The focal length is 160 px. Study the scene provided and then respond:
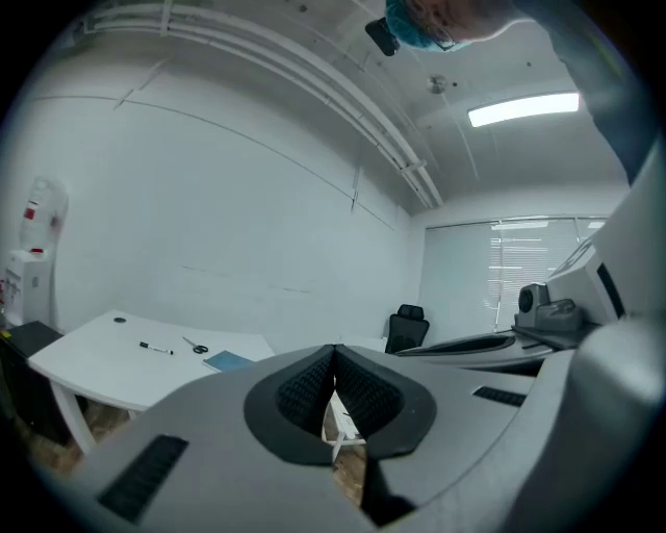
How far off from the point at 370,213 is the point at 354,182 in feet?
1.432

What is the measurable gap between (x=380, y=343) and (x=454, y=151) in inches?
120.83

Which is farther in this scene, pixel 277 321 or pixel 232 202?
pixel 277 321

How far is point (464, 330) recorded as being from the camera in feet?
5.321

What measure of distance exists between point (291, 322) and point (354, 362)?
1293 mm

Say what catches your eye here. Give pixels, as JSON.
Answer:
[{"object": "desk", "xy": [95, 365]}, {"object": "marker", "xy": [157, 349]}]

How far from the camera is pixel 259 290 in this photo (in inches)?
43.34

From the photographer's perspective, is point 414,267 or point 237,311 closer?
point 237,311

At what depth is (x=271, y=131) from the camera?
1074 millimetres

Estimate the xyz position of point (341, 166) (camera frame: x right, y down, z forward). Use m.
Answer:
(0.092, -1.152, 1.597)

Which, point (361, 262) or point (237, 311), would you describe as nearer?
point (237, 311)

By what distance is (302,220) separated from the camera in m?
1.314

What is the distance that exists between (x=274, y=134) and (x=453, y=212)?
2.613m

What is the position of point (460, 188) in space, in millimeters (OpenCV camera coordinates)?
(2065, -1286, 1995)

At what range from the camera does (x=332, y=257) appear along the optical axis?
5.007 feet

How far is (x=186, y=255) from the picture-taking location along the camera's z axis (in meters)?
0.790

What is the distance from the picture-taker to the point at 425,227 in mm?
2379

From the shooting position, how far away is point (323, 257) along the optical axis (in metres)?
1.458
